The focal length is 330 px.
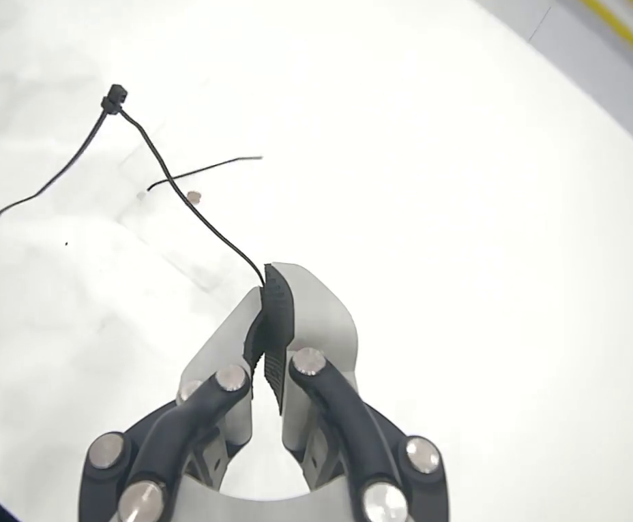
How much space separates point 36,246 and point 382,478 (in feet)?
0.867

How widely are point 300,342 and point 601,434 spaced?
0.323 metres

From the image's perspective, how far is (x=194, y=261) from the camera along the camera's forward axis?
0.772ft

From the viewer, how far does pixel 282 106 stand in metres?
0.283

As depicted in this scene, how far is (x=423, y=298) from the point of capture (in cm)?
26.9

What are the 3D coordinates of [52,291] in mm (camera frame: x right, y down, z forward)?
(-184, 23, 207)

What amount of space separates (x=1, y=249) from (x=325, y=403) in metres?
0.262

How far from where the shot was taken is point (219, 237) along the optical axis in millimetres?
243

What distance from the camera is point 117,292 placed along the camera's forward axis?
0.217 metres

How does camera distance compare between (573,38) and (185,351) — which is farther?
(573,38)

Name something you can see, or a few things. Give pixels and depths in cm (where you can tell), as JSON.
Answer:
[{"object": "white table", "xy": [463, 181], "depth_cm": 30.3}, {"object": "black zip tie", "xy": [115, 95]}]

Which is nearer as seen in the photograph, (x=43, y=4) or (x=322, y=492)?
(x=322, y=492)

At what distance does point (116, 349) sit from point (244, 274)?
0.102 meters

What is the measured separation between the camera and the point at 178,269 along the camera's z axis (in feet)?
0.759

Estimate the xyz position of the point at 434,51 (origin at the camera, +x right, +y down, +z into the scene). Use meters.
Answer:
(0.117, -0.205, 0.331)

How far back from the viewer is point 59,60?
244 millimetres

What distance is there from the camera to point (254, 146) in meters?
0.268

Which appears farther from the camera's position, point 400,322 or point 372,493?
point 400,322
